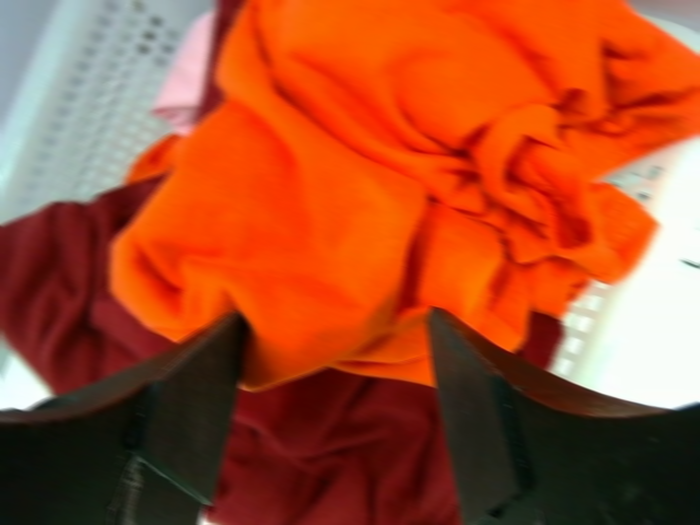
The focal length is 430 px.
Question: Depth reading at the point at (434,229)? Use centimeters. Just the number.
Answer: 16.3

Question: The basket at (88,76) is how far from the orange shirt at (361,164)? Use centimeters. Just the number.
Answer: 22.5

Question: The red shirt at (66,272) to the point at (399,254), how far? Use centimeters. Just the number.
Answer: 19.5

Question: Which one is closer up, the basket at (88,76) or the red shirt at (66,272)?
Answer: red shirt

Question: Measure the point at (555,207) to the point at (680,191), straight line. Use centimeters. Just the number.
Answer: 5.7

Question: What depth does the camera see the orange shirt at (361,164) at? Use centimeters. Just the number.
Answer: 15.8

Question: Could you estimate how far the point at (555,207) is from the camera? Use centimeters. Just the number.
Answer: 16.0

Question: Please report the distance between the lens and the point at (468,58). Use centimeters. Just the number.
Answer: 14.5

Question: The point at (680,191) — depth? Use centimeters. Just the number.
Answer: 17.0

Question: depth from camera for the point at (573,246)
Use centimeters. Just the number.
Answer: 15.3

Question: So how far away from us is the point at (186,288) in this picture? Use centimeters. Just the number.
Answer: 16.0

